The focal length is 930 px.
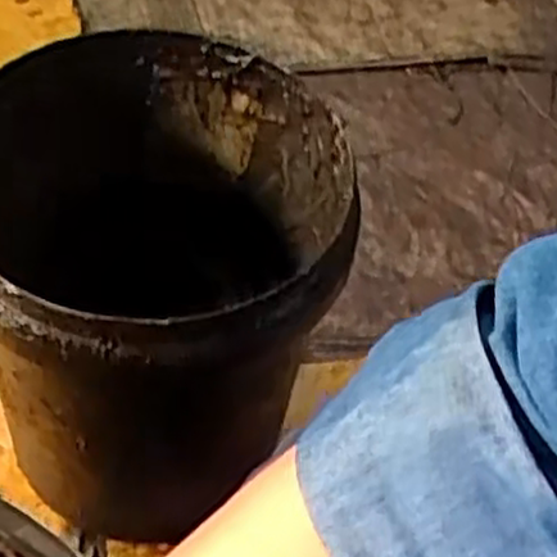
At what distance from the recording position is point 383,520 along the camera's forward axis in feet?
0.943

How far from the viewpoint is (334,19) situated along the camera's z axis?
107.7 cm

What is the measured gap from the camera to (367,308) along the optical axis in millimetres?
935

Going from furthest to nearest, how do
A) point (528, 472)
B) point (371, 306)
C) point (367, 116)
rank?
1. point (367, 116)
2. point (371, 306)
3. point (528, 472)

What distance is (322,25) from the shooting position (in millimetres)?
1090

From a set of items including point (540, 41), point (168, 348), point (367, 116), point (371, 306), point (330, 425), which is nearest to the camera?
point (330, 425)

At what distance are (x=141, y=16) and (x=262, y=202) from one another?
447mm

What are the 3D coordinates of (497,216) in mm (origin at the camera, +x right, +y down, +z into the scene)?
(238, -68, 1028)

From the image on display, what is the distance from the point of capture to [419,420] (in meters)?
0.287

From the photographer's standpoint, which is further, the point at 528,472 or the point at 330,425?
the point at 330,425

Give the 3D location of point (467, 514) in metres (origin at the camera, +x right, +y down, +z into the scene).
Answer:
(0.055, 0.069, 0.278)

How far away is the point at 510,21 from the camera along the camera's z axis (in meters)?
1.169

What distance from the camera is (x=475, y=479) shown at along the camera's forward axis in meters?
0.277

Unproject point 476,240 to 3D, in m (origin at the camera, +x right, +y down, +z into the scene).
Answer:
(0.210, -0.040, 1.001)

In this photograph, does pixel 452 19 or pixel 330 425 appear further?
pixel 452 19

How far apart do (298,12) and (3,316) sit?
2.150 ft

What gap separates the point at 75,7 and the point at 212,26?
0.547 ft

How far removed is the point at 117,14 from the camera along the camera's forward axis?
1.092 metres

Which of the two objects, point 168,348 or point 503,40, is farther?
point 503,40

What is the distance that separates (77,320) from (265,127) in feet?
0.808

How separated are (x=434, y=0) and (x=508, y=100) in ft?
0.526

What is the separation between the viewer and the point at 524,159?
1.081 metres

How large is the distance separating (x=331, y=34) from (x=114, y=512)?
58.6 centimetres
